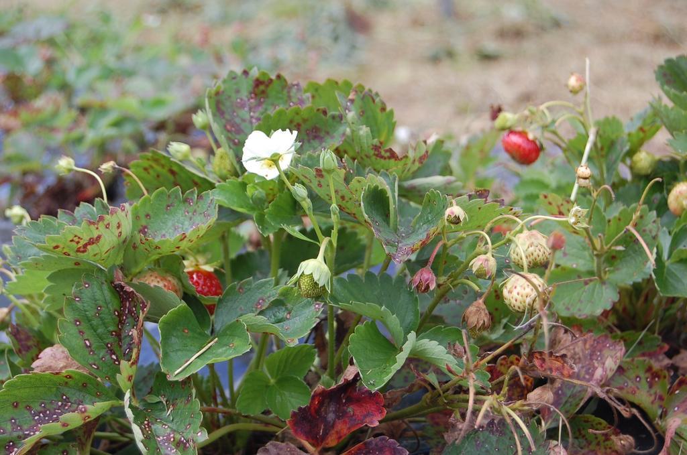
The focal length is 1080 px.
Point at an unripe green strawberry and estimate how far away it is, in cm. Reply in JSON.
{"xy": [160, 281], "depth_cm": 52.2}
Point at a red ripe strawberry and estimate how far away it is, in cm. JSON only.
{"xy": [205, 285], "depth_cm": 57.1}
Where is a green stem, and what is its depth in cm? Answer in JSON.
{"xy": [236, 428], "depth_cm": 54.6}
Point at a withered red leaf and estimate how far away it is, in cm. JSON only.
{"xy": [337, 413], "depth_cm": 51.4}
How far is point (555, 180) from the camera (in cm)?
73.8
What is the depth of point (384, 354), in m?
0.507
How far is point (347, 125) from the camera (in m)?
0.554
